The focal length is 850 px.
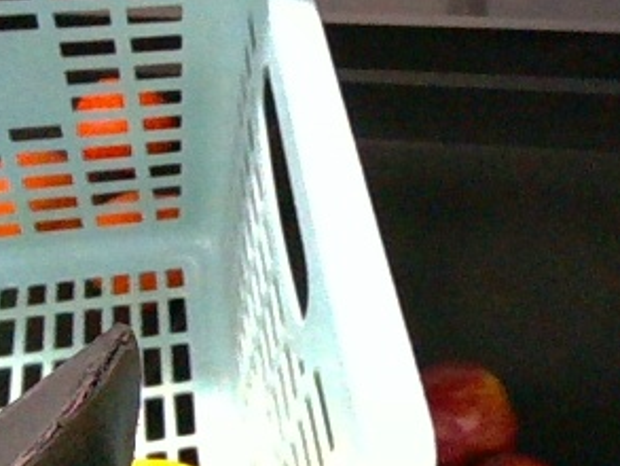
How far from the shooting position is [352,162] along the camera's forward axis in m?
0.256

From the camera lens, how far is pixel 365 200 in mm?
246

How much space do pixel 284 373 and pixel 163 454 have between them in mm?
107

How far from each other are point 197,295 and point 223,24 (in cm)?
14.4

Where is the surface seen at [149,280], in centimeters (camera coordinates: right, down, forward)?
(-8.4, 2.5, 46.3)

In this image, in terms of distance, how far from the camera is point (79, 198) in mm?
441

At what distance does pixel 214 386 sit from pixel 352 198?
19.2 cm

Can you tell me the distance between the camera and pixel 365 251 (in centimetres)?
23.3

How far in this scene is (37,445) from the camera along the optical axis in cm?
8.2

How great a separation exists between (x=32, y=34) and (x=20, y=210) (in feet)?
0.336

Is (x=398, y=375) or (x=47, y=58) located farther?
(x=47, y=58)

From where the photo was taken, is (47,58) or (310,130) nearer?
(310,130)

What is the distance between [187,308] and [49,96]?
124mm

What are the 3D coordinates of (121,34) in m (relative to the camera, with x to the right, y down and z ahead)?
(-0.082, -0.087, 0.378)

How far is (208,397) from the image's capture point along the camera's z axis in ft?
1.335

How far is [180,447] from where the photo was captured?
39.3 cm

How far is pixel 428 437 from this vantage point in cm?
19.4

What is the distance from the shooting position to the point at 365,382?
0.202m

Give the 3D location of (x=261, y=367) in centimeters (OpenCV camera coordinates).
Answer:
(-1.9, 5.6, 36.1)

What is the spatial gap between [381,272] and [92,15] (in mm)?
221

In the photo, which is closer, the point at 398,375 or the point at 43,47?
the point at 398,375
